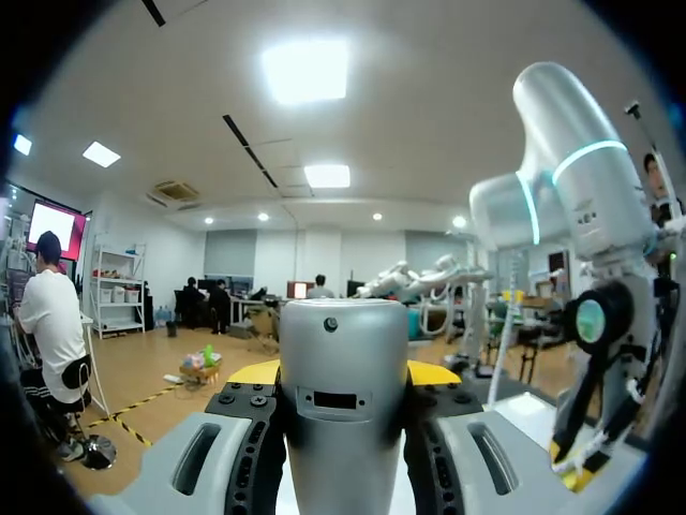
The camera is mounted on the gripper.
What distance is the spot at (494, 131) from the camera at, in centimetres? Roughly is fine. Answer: Somewhere near 171cm.
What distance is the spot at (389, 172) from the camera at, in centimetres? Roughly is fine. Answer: Somewhere near 293cm.
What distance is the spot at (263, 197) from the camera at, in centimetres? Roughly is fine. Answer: Somewhere near 372cm.
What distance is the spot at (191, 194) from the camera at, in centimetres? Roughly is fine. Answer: Somewhere near 319cm.
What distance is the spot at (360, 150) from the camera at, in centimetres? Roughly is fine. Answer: Somewhere near 244cm.
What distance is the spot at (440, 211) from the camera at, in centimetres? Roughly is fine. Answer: Somewhere near 409cm.
